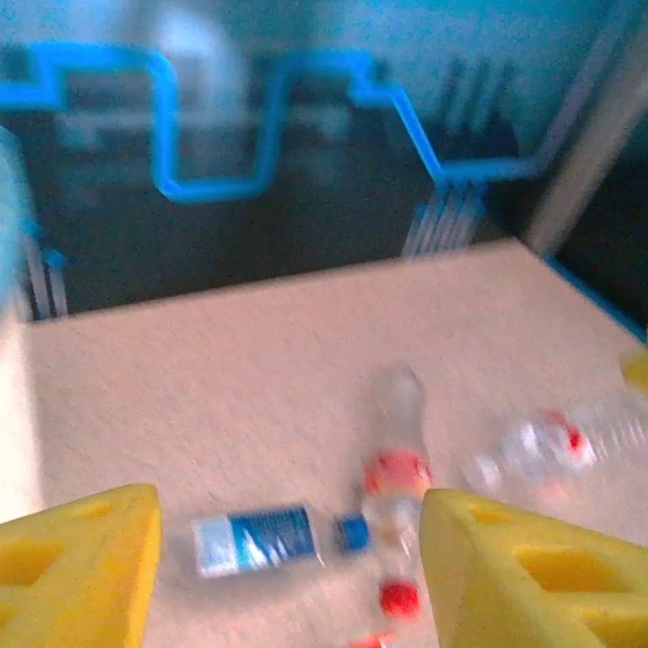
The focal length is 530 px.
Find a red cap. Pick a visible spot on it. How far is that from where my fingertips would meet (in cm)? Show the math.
Where the fingertips would meet: pixel (289, 516), depth ≈ 9.3 cm
Red cap: pixel (400, 594), depth ≈ 39.8 cm
Forward = object depth - fingertip depth = 39.8 - 9.3 = 30.5 cm
Right of the fingertips ≈ 8.9 cm
Down from the fingertips ≈ 17.3 cm
Straight-line distance = sqrt(forward^2 + right^2 + down^2) = sqrt(30.5^2 + 8.9^2 + 17.3^2) = 36.2 cm
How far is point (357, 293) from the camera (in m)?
0.733
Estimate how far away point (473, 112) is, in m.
0.675
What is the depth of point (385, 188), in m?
0.697
